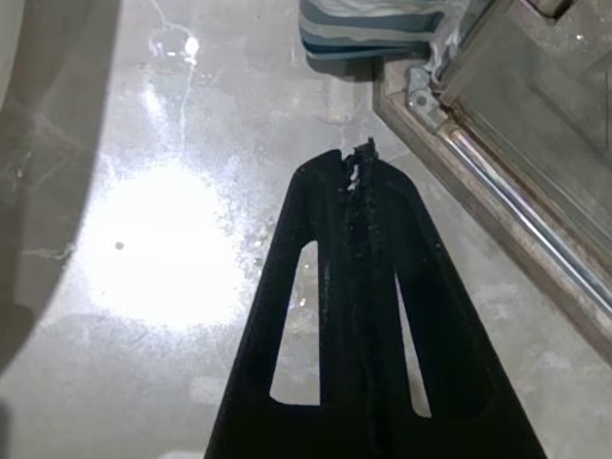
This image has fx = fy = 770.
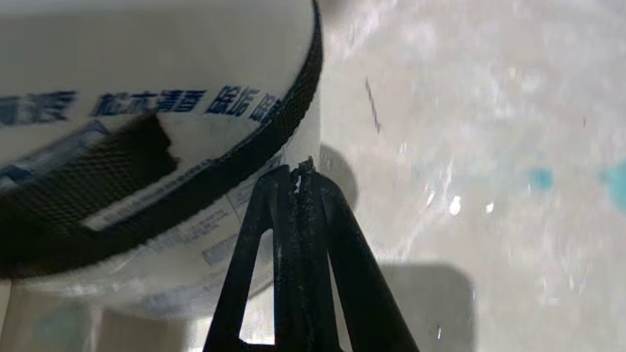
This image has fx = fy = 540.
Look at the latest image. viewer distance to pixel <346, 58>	29.0 cm
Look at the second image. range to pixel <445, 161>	27.3 cm
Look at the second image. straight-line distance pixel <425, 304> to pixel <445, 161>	7.0 cm
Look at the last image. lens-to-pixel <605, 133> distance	27.9 cm
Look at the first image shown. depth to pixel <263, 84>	63.6 cm
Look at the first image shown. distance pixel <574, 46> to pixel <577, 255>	24.0 cm
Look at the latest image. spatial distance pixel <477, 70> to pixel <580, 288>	11.4 cm
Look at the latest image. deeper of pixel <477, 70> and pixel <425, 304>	Pixel <477, 70>
